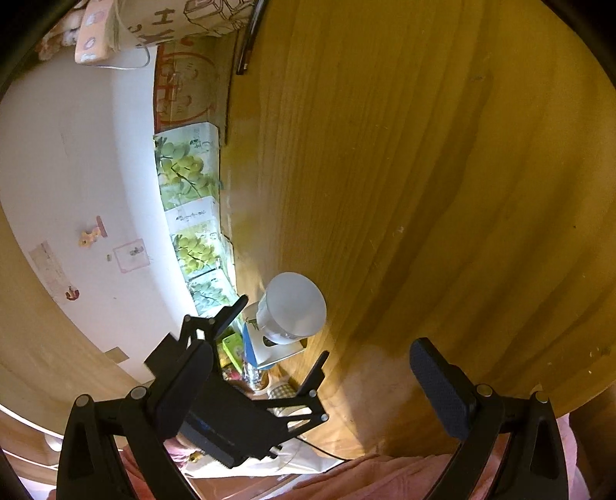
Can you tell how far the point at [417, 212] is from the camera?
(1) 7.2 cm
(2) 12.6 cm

2

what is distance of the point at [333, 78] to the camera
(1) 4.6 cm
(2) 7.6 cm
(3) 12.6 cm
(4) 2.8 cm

3

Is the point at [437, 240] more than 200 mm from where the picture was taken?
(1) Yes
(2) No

2

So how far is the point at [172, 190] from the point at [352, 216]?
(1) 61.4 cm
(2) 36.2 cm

2

